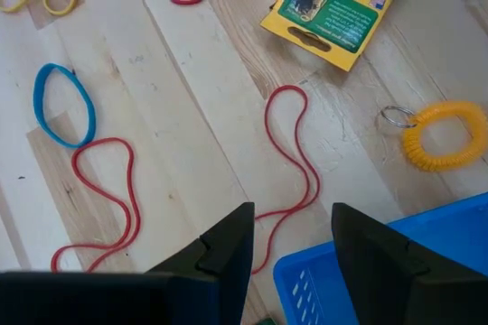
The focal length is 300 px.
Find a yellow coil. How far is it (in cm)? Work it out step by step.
Position in the image: (465, 109)
Opposite edges: (446, 102), (446, 170)
Size in the image = 170 − 102 = 68 px
Real size ≈ 4.6 cm
Distance from the camera = focal length × real size / size in the image = 300 × 4.6 / 68 = 20.3 cm
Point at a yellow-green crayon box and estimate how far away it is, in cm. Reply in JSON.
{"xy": [331, 26], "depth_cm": 20.2}
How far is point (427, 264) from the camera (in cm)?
6.1
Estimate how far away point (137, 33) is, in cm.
22.9
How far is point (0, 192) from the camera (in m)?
0.23
